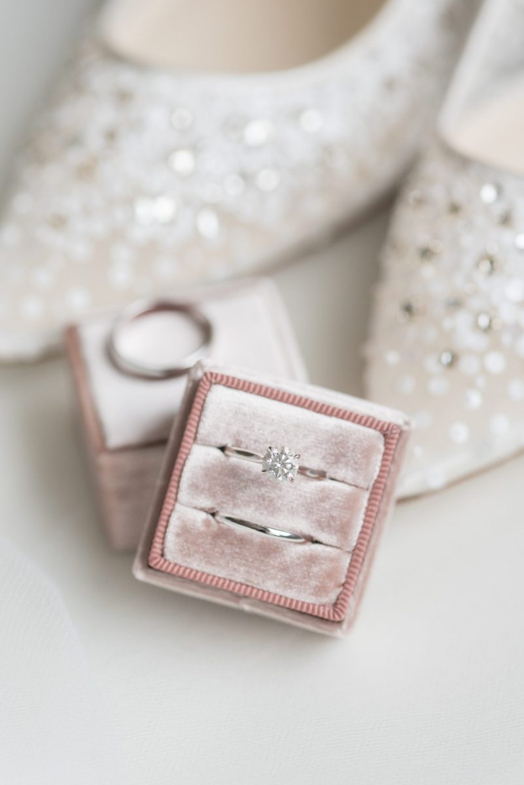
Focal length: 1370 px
The z-distance from the camera to point x=232, y=640 is 26.5 centimeters.
The distance from point x=97, y=101 to the pink velvet ring box at x=268, y=502 is 12.0 centimeters.
Measured point to point, point x=117, y=388 and the round metal ring at x=154, y=367 are 0.9 centimeters apart.
The straight-line distance between point x=389, y=87 and point x=232, y=640 is 14.0 centimeters.
The depth of the pink velvet ring box at x=268, y=502 is 24.6 centimeters.
The round metal ring at x=154, y=367 sits 27.3 centimeters from the camera.
